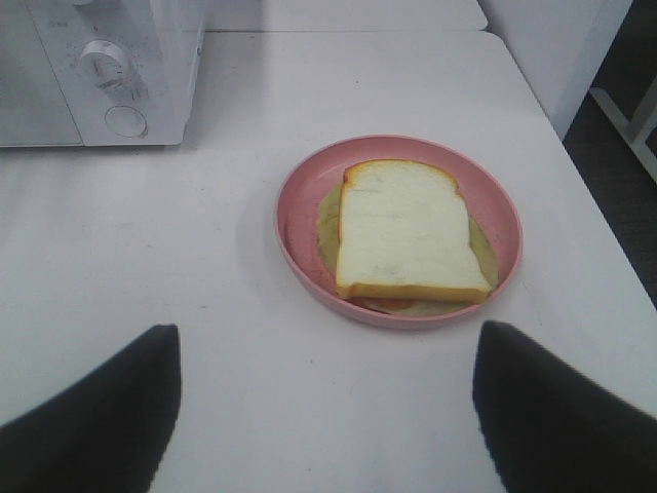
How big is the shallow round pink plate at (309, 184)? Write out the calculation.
Physical size ≈ 20.6 cm
Edges: (276, 232), (520, 232)
Size in pixels = 520 - 276 = 244 px
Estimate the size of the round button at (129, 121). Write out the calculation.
Physical size ≈ 3.6 cm
Edges: (106, 121), (146, 121)
Size in pixels = 146 - 106 = 40 px
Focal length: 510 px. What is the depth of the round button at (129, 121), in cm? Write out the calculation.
Depth = focal length × physical size / size in pixels = 510 × 3.6 / 40 = 45.9 cm
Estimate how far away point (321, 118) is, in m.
0.57
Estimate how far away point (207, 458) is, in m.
0.34
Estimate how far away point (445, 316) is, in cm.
37.1
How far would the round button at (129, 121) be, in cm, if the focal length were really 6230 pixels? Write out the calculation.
Depth = focal length × physical size / size in pixels = 6230 × 3.6 / 40 = 560.7 cm
